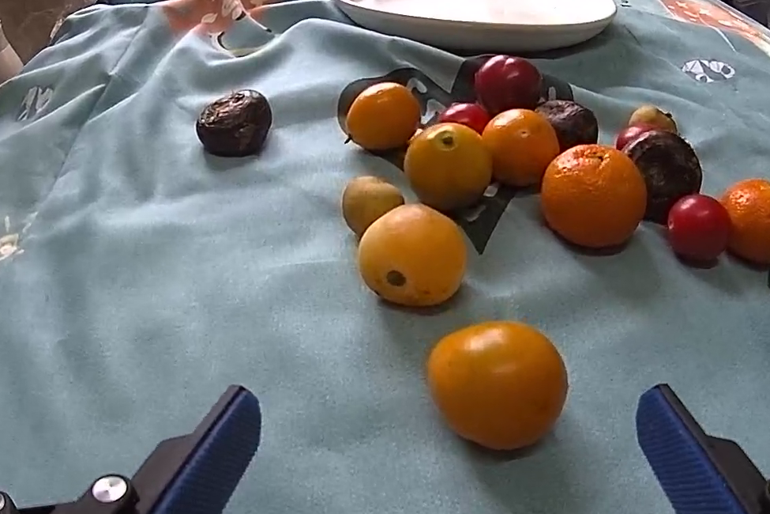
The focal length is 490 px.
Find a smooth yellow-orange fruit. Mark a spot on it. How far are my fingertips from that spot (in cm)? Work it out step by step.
Where the fingertips would meet: pixel (446, 378), depth ≈ 13.1 cm
Smooth yellow-orange fruit: pixel (497, 379), depth ≈ 12.6 cm
Forward = object depth - fingertip depth = 12.6 - 13.1 = -0.5 cm
Right of the fingertips ≈ 1.3 cm
Down from the fingertips ≈ -0.1 cm
Distance = √(forward² + right² + down²) = √((-0.5)² + 1.3² + (-0.1)²) = 1.4 cm
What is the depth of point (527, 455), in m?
0.138
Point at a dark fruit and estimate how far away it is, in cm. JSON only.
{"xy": [234, 126], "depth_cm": 23.6}
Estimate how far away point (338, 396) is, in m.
0.150
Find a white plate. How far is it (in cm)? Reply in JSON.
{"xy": [440, 1], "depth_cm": 42.5}
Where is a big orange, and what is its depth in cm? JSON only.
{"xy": [594, 198], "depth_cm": 18.6}
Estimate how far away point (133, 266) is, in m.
0.184
